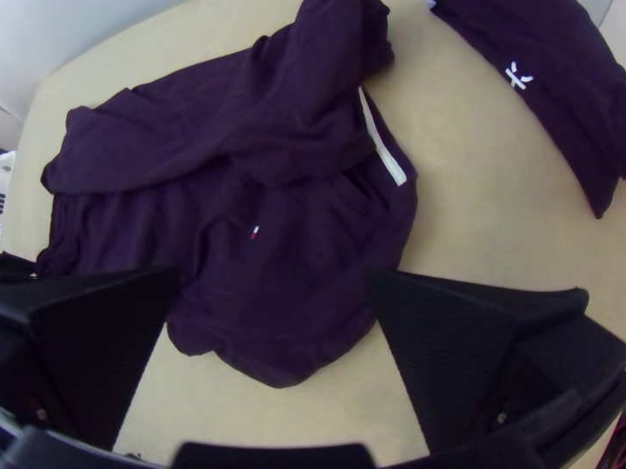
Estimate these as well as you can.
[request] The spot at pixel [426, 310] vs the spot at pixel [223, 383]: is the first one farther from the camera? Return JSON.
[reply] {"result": false}
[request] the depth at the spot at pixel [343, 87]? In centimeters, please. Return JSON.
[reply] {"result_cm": 21.6}
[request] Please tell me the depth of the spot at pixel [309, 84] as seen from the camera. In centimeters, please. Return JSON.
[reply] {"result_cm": 21.1}
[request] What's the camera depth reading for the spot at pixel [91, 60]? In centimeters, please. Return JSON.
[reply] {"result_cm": 41.3}
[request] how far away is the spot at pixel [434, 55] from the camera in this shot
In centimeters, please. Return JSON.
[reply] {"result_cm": 25.1}
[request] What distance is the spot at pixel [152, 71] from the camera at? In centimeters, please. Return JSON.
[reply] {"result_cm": 34.6}
